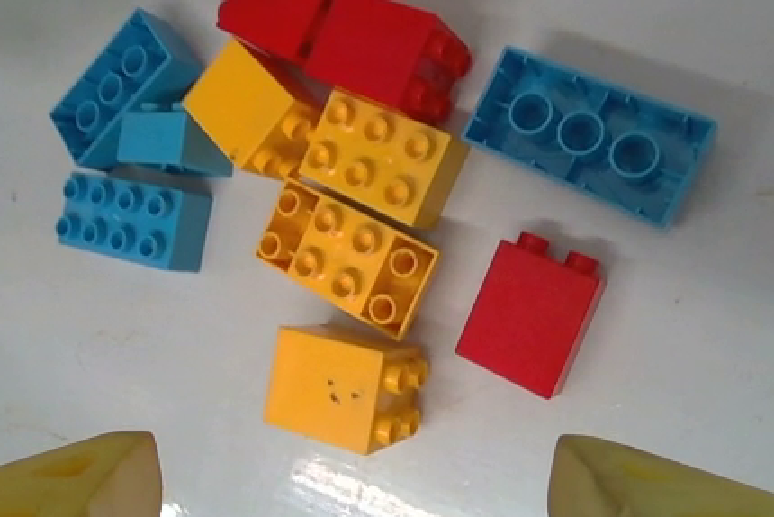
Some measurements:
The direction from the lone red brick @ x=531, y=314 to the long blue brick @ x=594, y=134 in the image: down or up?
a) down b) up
b
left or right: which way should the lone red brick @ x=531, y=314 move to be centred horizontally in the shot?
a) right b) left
b
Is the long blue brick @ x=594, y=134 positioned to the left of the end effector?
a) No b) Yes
a
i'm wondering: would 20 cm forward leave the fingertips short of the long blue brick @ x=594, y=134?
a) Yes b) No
b
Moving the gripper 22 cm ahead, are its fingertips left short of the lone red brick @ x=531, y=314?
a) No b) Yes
a
